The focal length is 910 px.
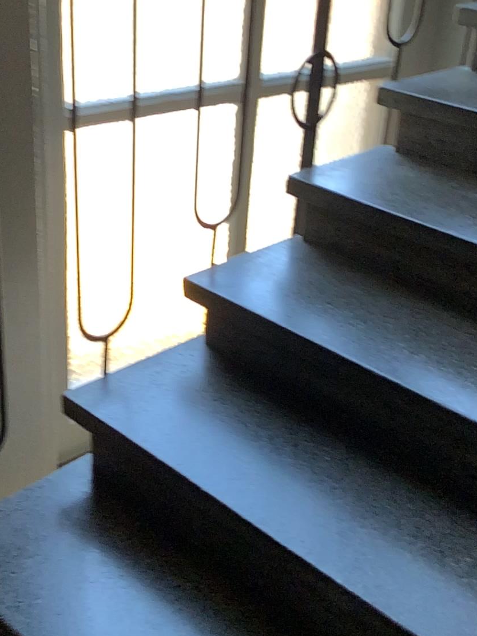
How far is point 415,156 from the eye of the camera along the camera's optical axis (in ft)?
6.99

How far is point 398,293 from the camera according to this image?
186 cm

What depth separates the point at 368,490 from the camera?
61.0 inches

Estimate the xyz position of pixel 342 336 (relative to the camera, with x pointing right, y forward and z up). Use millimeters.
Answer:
(191, 1684, -33)

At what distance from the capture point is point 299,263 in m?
1.96

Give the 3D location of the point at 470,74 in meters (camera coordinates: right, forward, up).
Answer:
(0.58, 2.24, 0.60)

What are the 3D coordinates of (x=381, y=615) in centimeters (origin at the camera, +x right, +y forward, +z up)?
(20, 134, -42)

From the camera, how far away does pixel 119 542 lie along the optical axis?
162 cm

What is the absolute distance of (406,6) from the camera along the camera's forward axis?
8.56ft

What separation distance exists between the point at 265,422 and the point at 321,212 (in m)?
0.52

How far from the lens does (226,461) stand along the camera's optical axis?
1597 mm

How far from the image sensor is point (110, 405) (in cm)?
173

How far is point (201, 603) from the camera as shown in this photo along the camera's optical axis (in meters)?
1.51
